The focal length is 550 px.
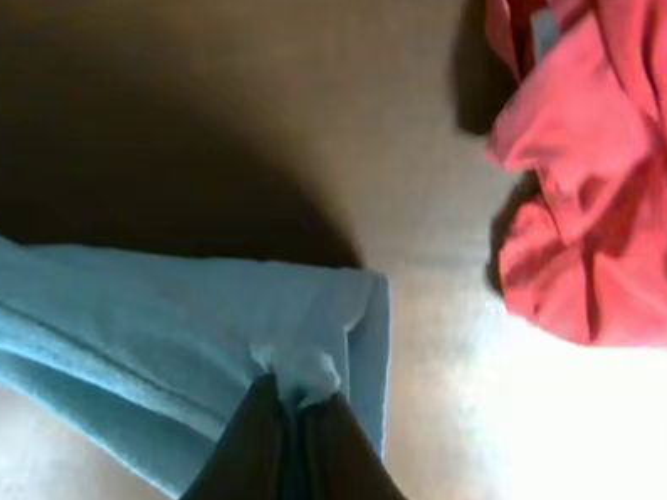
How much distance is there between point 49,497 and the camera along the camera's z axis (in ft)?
1.275

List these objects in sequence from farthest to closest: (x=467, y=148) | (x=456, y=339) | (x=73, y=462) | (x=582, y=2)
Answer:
(x=73, y=462) → (x=456, y=339) → (x=467, y=148) → (x=582, y=2)

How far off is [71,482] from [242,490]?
398 mm

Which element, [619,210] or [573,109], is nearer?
[573,109]

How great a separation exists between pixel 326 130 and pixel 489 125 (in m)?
0.088

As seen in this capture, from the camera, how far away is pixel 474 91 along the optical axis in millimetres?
299

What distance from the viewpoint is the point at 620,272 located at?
0.980ft

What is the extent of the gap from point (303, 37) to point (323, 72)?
0.068 feet

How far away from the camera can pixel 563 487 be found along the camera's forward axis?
0.383 meters

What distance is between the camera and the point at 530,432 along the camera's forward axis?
0.369 meters

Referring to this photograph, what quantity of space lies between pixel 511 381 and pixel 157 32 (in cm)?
29.7

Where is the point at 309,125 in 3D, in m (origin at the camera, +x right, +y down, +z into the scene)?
(-0.014, -0.069, 0.304)

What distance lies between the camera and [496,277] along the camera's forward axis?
1.093 feet

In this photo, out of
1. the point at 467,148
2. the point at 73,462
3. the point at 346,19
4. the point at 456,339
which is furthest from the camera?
the point at 73,462

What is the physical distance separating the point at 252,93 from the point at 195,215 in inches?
3.09

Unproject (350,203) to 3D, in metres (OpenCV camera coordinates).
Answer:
(0.009, -0.027, 0.318)

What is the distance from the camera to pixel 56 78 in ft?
0.964

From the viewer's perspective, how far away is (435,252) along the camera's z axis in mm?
328

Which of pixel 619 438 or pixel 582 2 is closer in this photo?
pixel 582 2

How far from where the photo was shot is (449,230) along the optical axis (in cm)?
32.4

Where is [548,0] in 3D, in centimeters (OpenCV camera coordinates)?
(9.4, -10.9, 24.8)

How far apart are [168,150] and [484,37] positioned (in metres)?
0.181
